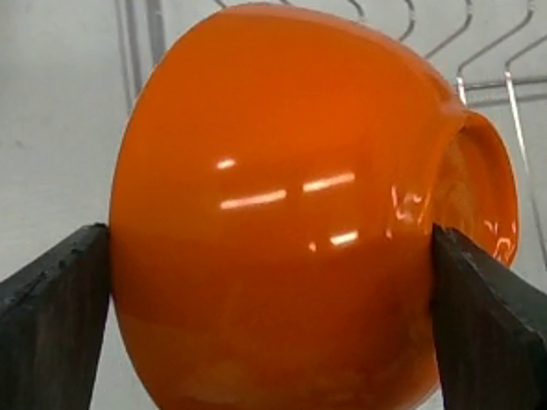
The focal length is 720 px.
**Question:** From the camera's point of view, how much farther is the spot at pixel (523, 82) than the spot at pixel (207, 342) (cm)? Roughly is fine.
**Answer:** Close to 29 centimetres.

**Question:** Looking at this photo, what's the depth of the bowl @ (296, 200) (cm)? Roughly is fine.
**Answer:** The depth is 13 centimetres.

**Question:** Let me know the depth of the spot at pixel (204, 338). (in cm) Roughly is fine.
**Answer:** Approximately 14 centimetres.

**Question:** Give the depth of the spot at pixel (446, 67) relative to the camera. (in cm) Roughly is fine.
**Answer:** I'd estimate 42 centimetres.

